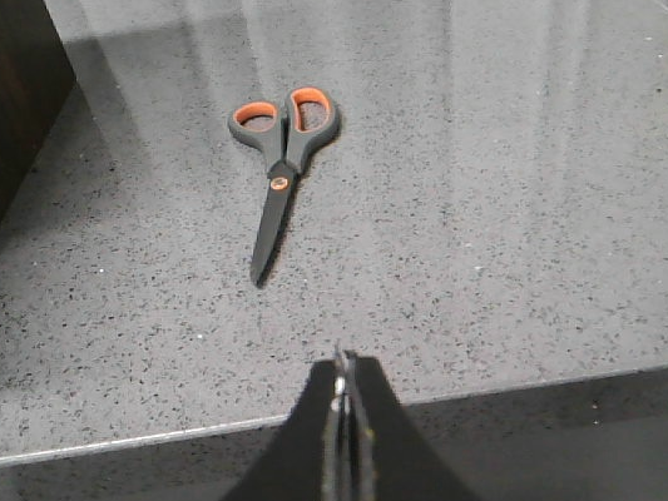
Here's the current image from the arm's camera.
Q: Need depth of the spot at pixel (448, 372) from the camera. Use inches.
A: That's 10.7in.
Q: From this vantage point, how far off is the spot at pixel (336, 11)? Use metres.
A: I'd estimate 0.604m.
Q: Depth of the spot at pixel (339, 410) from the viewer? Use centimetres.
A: That's 9.3cm.
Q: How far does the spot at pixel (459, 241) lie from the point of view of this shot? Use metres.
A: That's 0.332m.
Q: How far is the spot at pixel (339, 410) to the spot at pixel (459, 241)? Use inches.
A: It's about 9.9in.
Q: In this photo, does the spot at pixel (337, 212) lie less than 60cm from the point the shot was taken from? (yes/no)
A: Yes
